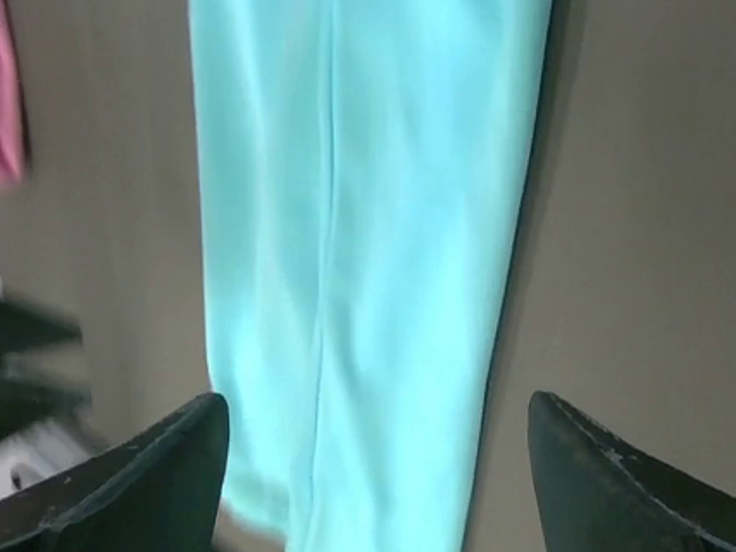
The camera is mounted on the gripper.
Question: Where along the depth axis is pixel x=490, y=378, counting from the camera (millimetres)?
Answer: 283 millimetres

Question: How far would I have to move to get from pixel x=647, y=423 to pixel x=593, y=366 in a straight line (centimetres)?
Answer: 2.7 centimetres

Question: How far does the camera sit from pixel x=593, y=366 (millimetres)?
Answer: 246 millimetres

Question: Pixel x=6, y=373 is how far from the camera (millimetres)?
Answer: 311 millimetres

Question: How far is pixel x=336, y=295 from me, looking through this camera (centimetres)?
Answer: 32.2 centimetres

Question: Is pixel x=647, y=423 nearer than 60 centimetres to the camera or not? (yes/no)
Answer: Yes

